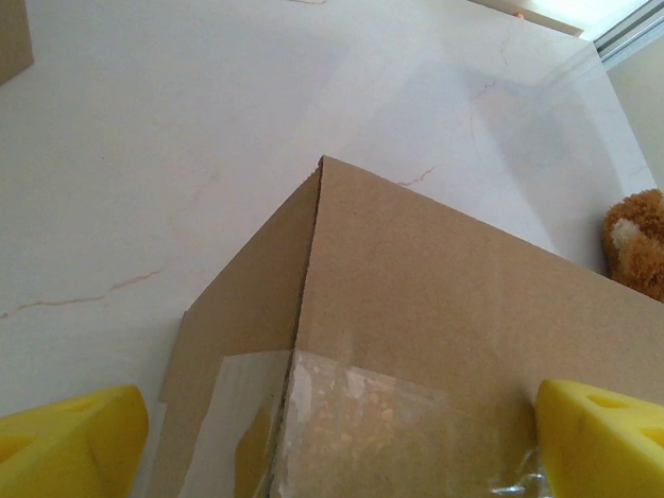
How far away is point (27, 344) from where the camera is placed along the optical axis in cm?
18.1

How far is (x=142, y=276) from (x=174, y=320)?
0.028 m

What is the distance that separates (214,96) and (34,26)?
0.328 feet

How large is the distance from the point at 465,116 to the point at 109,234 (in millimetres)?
325

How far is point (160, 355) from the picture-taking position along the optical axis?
206mm

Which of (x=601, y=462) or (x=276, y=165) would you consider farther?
(x=276, y=165)

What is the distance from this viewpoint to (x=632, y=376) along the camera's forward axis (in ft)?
0.367

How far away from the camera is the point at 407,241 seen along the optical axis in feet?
0.303

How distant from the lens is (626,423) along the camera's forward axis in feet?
0.232

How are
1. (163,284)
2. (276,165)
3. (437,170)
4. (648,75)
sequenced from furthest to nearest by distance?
(648,75)
(437,170)
(276,165)
(163,284)

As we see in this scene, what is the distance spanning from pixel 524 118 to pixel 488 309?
420 mm

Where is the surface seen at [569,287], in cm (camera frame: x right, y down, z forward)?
(6.6, 1.1, 11.5)

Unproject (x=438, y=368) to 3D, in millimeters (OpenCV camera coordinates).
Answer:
(21, 24, 82)

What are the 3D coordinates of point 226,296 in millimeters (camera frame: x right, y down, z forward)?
(-34, 15, 134)

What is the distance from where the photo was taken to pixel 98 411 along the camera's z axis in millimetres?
78

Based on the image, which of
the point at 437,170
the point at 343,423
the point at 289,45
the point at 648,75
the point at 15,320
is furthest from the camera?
the point at 648,75

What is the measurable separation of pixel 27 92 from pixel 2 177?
0.165ft

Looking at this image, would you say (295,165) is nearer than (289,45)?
Yes

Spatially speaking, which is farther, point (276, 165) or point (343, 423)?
point (276, 165)

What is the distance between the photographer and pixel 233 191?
0.254 metres

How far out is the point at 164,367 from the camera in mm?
205

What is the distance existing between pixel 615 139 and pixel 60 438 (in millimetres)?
652

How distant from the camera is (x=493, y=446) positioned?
8.2cm
